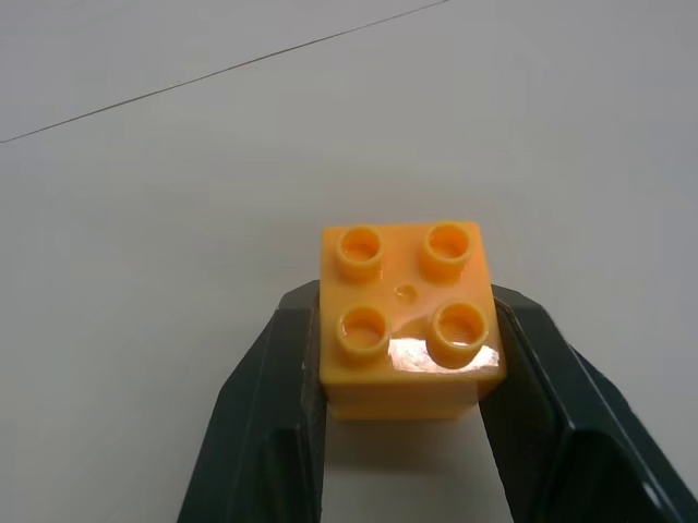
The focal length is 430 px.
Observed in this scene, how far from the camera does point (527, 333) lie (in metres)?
0.070

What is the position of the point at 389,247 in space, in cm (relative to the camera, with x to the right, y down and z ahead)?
(0.8, -0.3, 8.3)

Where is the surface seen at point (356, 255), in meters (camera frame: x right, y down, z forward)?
(0.001, -0.001, 0.083)

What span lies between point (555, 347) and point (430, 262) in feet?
0.080

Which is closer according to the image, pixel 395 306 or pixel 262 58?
pixel 395 306

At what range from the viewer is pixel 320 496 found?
0.068 m

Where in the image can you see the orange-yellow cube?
[408,319]

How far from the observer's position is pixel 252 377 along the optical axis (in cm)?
6.3

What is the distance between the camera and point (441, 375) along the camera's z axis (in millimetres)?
71

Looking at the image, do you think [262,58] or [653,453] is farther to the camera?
[262,58]

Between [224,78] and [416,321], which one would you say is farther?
[224,78]

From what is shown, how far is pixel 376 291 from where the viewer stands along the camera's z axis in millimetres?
79

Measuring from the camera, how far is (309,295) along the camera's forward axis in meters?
0.084

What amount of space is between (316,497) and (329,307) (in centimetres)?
3.1

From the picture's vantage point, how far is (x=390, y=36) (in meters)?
0.178

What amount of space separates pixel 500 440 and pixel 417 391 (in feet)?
0.055

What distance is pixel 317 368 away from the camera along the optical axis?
0.072 metres
